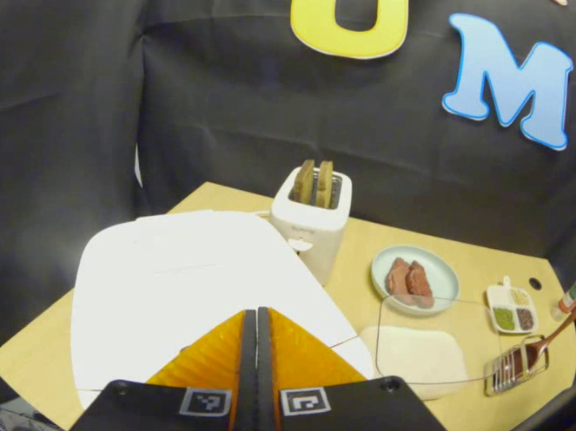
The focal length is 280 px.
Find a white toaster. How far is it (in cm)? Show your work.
Location: (310, 225)
Opposite edges: (270, 211), (342, 232)
Apparent size = √((342 - 270)² + (232 - 211)²) = 75 px
Actual size ≈ 12.6 cm
Distance = focal length · actual size / apparent size = 280 · 12.6 / 75 = 47.0 cm
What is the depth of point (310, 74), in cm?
62.7
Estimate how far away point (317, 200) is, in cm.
48.5
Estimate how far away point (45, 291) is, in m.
0.714
